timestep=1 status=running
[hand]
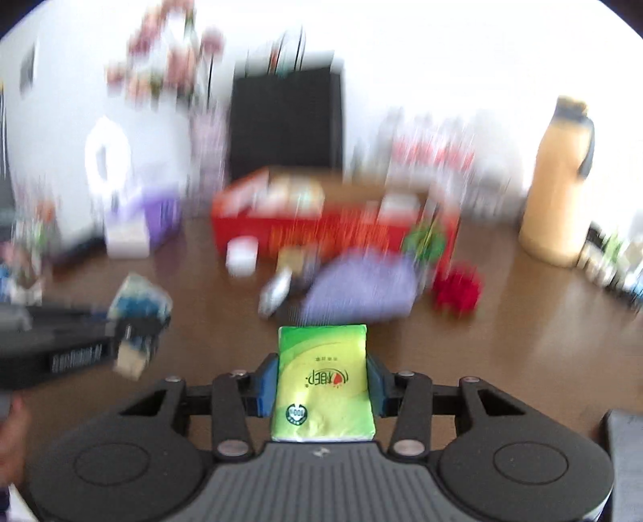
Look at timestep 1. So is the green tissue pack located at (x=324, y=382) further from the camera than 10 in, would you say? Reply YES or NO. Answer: NO
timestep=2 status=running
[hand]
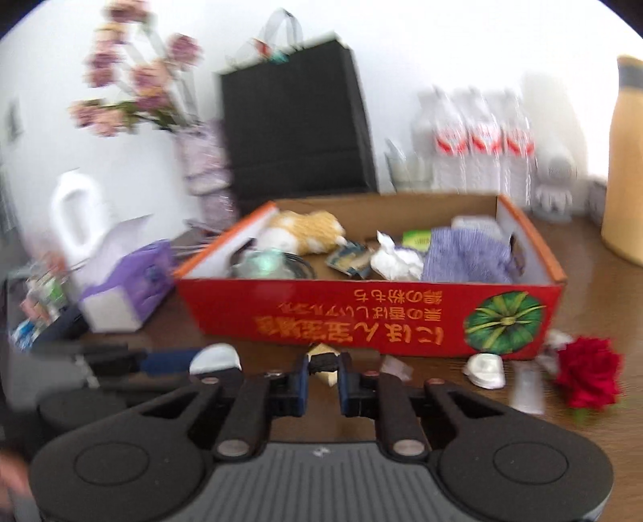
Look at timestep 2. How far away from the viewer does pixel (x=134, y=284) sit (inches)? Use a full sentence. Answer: Pixel (x=134, y=284) sits 12.5 in from the camera.
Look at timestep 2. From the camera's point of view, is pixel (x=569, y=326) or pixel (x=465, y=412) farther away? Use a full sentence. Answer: Between pixel (x=465, y=412) and pixel (x=569, y=326), the one lying at greater depth is pixel (x=569, y=326).
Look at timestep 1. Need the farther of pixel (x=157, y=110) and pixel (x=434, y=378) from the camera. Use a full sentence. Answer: Out of pixel (x=157, y=110) and pixel (x=434, y=378), the one further from the camera is pixel (x=157, y=110).
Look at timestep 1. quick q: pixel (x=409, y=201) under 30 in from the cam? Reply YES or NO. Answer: YES
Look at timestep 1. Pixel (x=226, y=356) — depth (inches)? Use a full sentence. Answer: Looking through the camera, pixel (x=226, y=356) is about 9.9 in away.
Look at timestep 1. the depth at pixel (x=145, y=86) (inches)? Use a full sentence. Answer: Pixel (x=145, y=86) sits 19.4 in from the camera.
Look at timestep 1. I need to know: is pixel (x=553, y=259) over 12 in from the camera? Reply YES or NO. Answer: YES
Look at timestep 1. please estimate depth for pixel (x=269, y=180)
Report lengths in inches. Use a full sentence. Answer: In camera coordinates, pixel (x=269, y=180) has a depth of 22.2 in.
